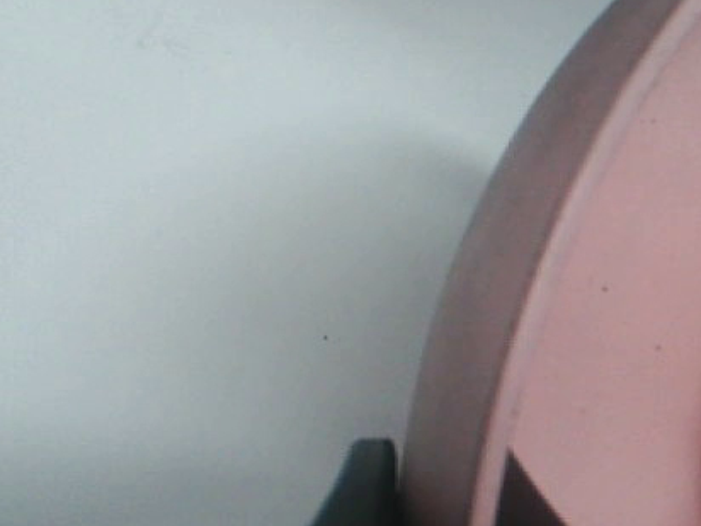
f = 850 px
How far does pixel (116, 155) lie from the point of view of this shot (centimeters)? Digits only. Answer: 21.3
Work out how much farther pixel (288, 317) lies from the camera than pixel (43, 118) does. In centimeters, please. Digits only. Answer: 4.5
Guess how far pixel (450, 84) is from the lens. In centimeters, please. Digits only. Answer: 27.8
Find the depth of pixel (618, 354). In centimeters, please. Digits only. Answer: 13.9
For this image, determine the depth of pixel (85, 87). In centimeters, please. Digits only. Answer: 20.7
What distance separates pixel (85, 87) from pixel (43, 118) (centimeters)? Digits only. Answer: 1.2
Can you tell if pixel (400, 334) is more than 20 centimetres away from the camera? Answer: yes
What is the Euclidean distance between pixel (450, 84) and pixel (116, 155) (centimeters)? Digits only. Answer: 11.6
